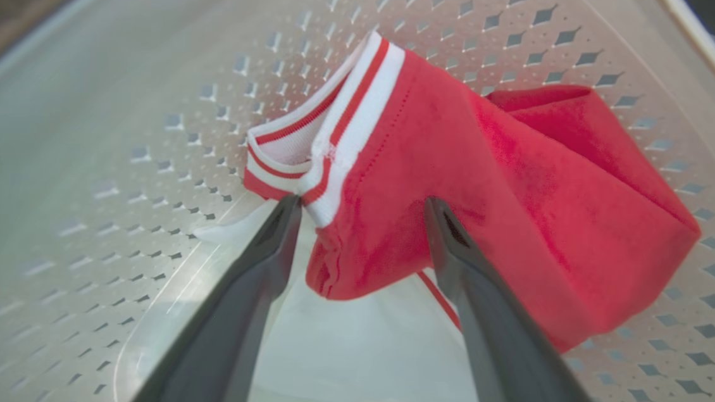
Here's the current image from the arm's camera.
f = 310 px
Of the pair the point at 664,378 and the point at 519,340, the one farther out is the point at 664,378.
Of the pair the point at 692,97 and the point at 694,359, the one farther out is the point at 694,359.
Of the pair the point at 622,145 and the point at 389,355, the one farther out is the point at 389,355.
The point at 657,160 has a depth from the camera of 5.1 inches.
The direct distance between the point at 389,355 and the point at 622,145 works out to 5.9 inches.
